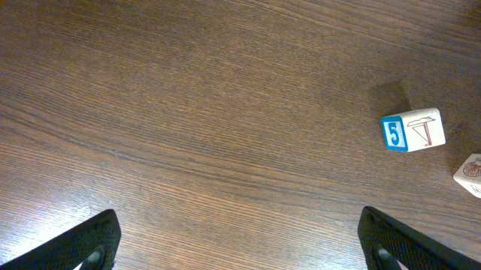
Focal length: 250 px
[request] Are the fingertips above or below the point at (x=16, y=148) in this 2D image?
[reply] In the 2D image, the fingertips are below the point at (x=16, y=148).
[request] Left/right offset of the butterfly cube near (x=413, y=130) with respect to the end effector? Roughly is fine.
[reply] Looks like 5 inches right.
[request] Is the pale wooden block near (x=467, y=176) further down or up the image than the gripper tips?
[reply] The pale wooden block near (x=467, y=176) is further up in the image.
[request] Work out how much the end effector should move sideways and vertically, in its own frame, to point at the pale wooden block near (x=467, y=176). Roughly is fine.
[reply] Shift 8 inches right and 2 inches down.
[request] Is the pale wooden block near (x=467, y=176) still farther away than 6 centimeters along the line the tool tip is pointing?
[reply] yep
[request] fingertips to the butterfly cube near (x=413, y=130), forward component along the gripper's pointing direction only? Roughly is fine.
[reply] 4 inches ahead.
